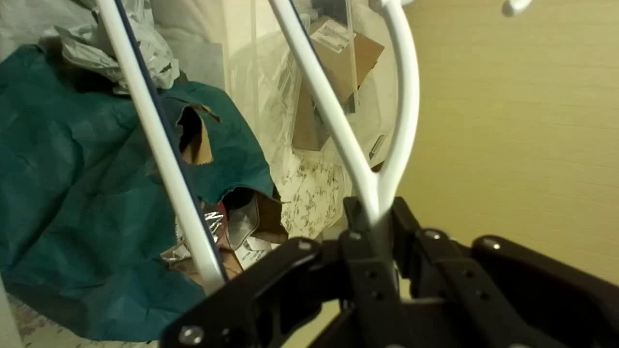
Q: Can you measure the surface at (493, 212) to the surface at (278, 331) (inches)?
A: 63.0 inches
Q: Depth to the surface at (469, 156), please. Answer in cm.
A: 145.0 centimetres
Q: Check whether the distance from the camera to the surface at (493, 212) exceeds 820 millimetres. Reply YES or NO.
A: YES
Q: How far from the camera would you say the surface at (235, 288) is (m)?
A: 0.098 metres
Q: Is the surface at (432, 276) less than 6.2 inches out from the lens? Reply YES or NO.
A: YES
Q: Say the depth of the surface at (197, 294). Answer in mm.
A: 410 millimetres
